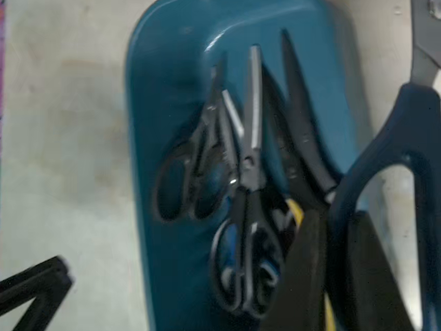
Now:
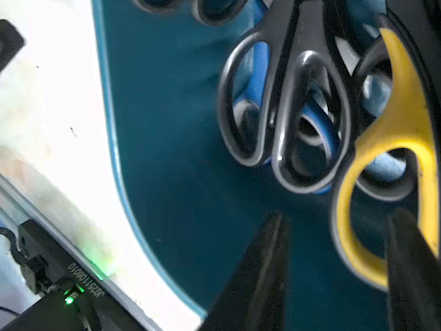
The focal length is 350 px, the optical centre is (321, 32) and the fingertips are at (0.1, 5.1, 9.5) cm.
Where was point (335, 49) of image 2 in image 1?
[270, 217]
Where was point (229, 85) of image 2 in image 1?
[217, 260]
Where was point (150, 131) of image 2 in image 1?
[171, 303]
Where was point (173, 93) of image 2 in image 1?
[183, 274]
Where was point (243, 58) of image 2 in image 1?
[223, 238]
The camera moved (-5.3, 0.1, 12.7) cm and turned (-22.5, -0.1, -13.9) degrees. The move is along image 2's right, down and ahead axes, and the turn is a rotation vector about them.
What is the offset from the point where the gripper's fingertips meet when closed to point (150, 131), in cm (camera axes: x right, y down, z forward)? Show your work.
Match in image 1: (171, 303)
Lens distortion: small, but non-square pixels can throw off triangulation
Depth ≈ 13.7 cm
Right of the camera ≈ -6.7 cm
Down from the camera ≈ 3.6 cm
Offset = (right, down, depth) − fingertips = (-6.7, 3.6, 13.7) − (0.1, 5.1, 9.5) = (-6.8, -1.5, 4.2) cm
Between the fingers? no
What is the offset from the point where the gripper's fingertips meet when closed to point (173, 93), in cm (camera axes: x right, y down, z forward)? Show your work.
Match in image 1: (183, 274)
Lens distortion: small, but non-square pixels can throw off triangulation
Depth ≈ 14.3 cm
Right of the camera ≈ -6.1 cm
Down from the camera ≈ 2.3 cm
Offset = (right, down, depth) − fingertips = (-6.1, 2.3, 14.3) − (0.1, 5.1, 9.5) = (-6.2, -2.8, 4.8) cm
Between the fingers? no
